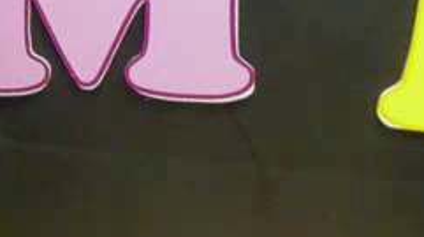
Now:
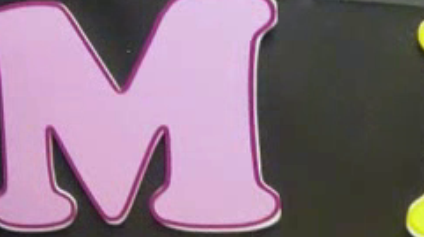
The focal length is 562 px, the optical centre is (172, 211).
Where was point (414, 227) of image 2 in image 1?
[384, 114]
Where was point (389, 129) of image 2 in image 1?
[367, 18]
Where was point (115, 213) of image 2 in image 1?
[89, 78]
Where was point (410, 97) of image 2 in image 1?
out of view
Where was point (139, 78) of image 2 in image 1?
out of view
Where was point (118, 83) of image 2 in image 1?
out of view
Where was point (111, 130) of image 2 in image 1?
out of view
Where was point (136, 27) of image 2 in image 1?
out of view
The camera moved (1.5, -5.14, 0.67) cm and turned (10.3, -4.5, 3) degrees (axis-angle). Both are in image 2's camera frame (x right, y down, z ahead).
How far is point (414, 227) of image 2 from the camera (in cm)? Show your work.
Same point in image 1: (384, 114)
Lens distortion: too large to triangulate
Depth by eye ≈ 61.7 cm
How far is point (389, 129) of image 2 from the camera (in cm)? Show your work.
Same point in image 1: (367, 18)
Lens distortion: too large to triangulate
Depth by eye ≈ 58.9 cm
